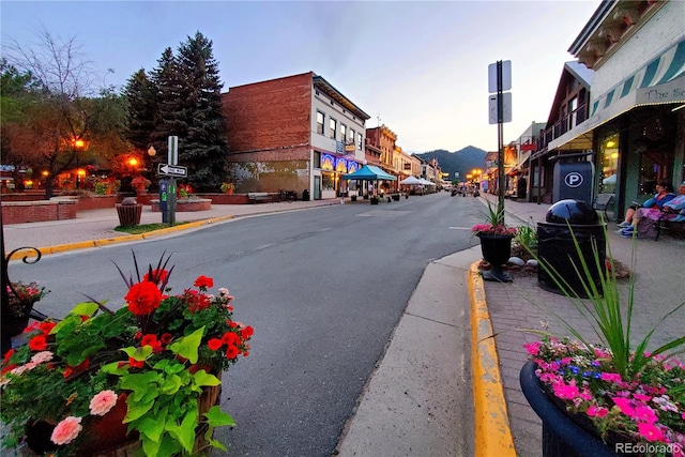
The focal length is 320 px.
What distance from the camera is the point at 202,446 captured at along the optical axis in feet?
4.78

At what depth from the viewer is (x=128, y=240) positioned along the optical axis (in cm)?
898

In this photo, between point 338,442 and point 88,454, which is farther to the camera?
point 338,442

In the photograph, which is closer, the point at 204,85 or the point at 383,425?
the point at 383,425

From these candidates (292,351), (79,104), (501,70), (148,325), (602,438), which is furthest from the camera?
(79,104)

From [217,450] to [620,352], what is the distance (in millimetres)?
2218

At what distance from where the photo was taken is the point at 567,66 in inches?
728

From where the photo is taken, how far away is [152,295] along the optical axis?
1537 millimetres

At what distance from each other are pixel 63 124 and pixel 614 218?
24.3 m

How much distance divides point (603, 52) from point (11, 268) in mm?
19076

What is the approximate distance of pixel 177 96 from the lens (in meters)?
26.5

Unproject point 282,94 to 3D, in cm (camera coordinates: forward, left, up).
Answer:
(2711, 512, 1133)

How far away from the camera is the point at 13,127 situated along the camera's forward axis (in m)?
15.8

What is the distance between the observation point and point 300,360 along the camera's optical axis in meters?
2.96

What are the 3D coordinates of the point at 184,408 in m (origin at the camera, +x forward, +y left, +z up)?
(1.28, 0.63, -0.72)

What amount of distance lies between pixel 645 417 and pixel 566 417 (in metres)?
0.24

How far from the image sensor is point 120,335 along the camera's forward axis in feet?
5.13

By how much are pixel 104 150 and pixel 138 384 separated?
22.1 metres

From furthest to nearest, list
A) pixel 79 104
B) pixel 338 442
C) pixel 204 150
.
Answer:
1. pixel 204 150
2. pixel 79 104
3. pixel 338 442

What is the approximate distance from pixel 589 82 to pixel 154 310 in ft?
67.5

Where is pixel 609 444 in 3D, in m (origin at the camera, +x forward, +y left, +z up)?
(1.13, -0.94, -0.76)

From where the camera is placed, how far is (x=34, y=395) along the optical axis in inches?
48.5
